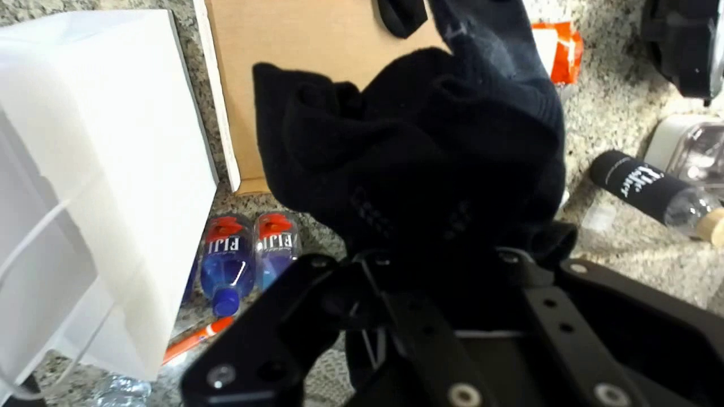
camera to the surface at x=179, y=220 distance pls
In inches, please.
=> about 17.4 in
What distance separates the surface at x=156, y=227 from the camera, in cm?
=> about 38.0 cm
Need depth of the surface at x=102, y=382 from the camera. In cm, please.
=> about 67.9 cm
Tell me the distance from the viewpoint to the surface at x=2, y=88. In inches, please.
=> about 9.5 in
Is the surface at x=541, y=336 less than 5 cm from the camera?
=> no
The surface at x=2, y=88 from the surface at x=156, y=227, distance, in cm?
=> about 16.7 cm
